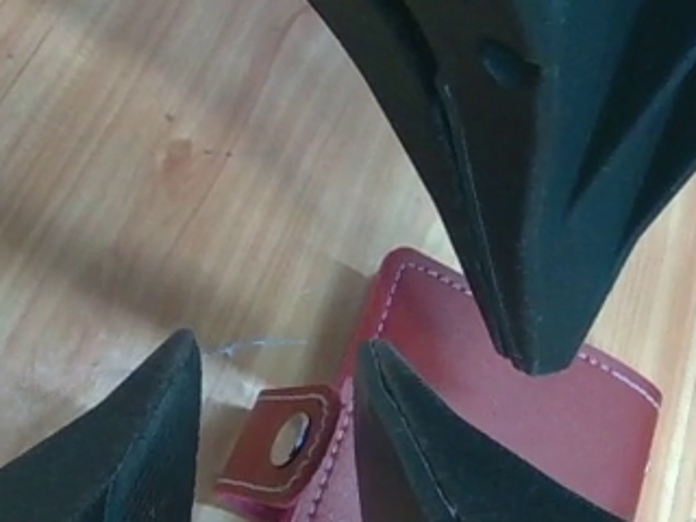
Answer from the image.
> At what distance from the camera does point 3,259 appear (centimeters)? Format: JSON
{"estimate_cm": 17.6}
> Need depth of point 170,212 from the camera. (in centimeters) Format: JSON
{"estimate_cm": 19.5}
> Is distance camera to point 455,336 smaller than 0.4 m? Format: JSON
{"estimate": true}
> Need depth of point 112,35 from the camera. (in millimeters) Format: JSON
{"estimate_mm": 198}
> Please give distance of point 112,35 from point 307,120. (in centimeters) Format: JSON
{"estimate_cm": 4.8}
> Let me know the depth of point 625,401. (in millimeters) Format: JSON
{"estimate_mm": 212}
